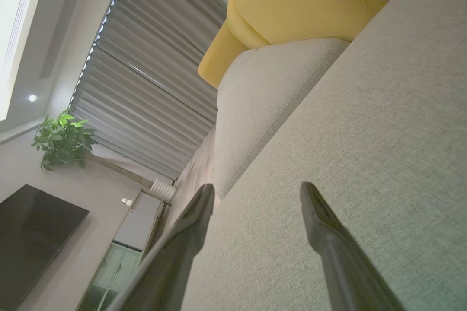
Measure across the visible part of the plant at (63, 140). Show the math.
Physical size ≈ 71.8 cm
Opposite edges: (49, 170), (73, 121)
Apparent size = √((73 − 49)² + (170 − 121)²) = 55 px
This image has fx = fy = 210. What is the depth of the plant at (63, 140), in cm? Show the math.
Depth = focal length × physical size / apparent size = 210 × 71.8 / 55 = 274.1 cm
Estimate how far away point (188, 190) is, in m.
2.730
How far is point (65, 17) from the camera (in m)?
2.573
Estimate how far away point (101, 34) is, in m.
2.942
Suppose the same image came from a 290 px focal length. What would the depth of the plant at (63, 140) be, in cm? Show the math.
Depth = focal length × physical size / apparent size = 290 × 71.8 / 55 = 378.6 cm
